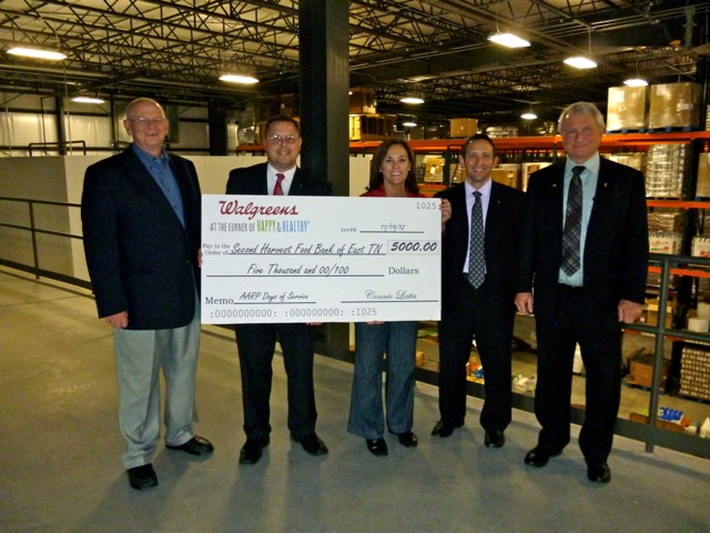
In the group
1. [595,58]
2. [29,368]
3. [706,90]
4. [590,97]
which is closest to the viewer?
[29,368]

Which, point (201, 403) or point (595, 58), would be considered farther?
point (595, 58)

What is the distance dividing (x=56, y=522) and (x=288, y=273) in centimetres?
134

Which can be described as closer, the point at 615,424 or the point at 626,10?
the point at 615,424

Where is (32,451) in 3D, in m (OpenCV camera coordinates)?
(-1.57, 0.90, 2.71)

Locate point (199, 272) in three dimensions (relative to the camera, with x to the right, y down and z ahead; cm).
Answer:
(-72, 3, 258)

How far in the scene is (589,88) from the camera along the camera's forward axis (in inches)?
702

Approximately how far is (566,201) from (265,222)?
1309 mm

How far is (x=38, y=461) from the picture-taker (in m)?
2.61

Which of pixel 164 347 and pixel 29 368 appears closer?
pixel 164 347

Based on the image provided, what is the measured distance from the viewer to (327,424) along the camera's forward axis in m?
2.97

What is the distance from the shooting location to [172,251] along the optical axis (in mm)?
2385

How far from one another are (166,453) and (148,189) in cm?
127

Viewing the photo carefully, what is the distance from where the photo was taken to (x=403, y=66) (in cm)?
1412

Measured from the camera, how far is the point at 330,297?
8.42ft

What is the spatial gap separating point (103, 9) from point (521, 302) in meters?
10.2

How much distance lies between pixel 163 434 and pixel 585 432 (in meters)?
2.07

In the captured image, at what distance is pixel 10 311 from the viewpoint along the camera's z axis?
5.39m

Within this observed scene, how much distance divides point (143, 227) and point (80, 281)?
4.38m

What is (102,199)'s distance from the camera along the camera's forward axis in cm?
224

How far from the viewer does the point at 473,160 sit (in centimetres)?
251

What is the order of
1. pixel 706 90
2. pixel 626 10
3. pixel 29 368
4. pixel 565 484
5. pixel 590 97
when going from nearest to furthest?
pixel 565 484, pixel 29 368, pixel 706 90, pixel 626 10, pixel 590 97

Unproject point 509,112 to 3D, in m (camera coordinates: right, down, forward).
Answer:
(6.47, -6.42, 23.23)
